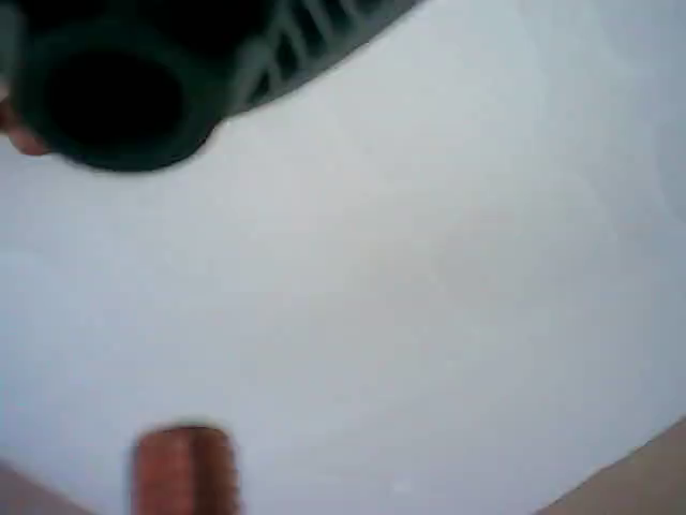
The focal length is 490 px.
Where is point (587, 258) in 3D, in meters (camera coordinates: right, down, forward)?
(0.098, 0.003, 0.191)

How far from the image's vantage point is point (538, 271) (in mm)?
188

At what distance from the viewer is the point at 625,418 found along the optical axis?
0.198 meters

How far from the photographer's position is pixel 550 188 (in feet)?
0.600

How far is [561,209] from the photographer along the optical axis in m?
0.185

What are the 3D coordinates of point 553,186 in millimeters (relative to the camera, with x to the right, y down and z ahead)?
(81, -24, 183)

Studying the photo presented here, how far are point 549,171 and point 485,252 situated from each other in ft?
0.125

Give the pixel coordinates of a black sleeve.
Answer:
[113,97]

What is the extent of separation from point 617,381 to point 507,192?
0.091 metres

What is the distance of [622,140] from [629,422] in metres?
0.113

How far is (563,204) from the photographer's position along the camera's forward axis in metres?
0.185

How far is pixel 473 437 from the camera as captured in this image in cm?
19.0

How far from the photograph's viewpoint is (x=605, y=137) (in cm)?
18.1

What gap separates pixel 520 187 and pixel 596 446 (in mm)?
110

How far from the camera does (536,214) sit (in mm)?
184
